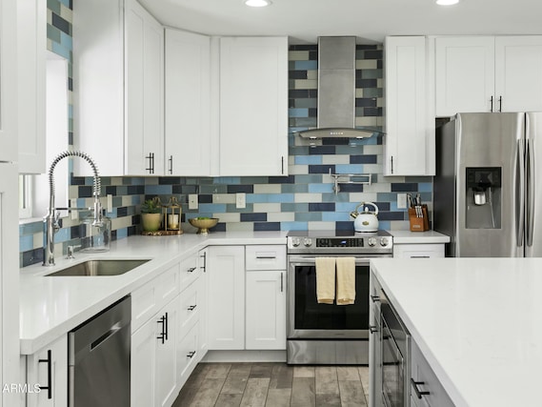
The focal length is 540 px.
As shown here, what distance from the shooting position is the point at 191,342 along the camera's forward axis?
11.2 ft

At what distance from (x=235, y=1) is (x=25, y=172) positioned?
77.0 inches

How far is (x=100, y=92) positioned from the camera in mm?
3148

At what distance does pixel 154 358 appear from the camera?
2563 millimetres

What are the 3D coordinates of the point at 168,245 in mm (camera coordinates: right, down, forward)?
(-648, 264, 3435)

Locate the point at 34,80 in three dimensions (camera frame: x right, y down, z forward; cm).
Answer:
(-82, -43, 190)

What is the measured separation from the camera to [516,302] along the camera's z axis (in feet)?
5.46

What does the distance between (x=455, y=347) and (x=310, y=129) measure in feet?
10.5

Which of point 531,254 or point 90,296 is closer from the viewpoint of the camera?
point 90,296

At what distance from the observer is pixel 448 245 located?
12.7ft

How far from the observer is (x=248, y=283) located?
3.88 m

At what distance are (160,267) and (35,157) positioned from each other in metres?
0.86

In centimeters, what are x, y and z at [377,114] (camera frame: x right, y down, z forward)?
(86, -72, 440)

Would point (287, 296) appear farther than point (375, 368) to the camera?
Yes

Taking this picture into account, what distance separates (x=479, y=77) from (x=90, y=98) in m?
2.75

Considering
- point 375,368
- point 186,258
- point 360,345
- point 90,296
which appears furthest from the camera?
point 360,345

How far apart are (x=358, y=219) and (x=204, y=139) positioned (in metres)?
1.31

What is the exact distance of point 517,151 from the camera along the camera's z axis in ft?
12.1

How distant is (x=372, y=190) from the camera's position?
14.6ft

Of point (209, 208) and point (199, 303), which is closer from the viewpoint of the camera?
point (199, 303)

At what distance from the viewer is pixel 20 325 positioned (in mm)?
1518

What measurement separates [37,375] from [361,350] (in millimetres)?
2739

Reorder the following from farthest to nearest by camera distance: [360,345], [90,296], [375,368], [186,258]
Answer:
[360,345] > [186,258] > [375,368] > [90,296]
